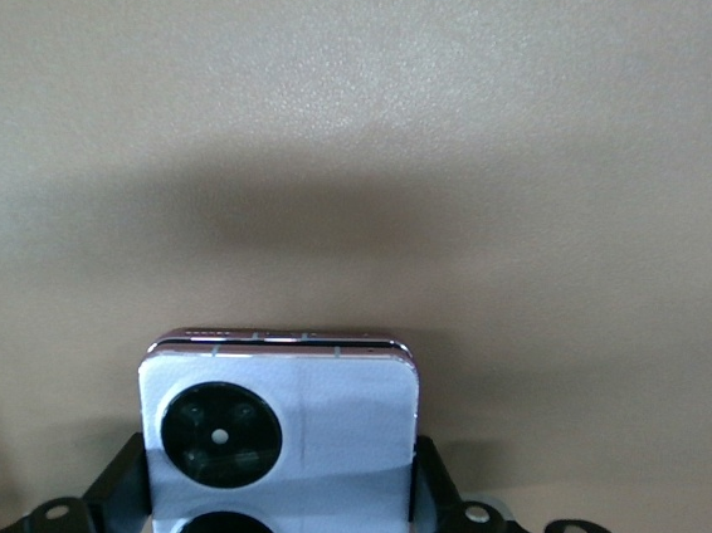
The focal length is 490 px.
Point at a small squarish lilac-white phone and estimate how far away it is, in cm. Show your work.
Location: (279, 433)
Opposite edges: (146, 446), (413, 446)
Size in the image = 413 - 146 = 267 px
Physical size: about 7.2 cm
Depth = focal length * physical size / size in the image = 490 * 7.2 / 267 = 13.2 cm
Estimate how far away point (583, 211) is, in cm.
12.7
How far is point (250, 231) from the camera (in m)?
0.13
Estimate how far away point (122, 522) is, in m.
0.13
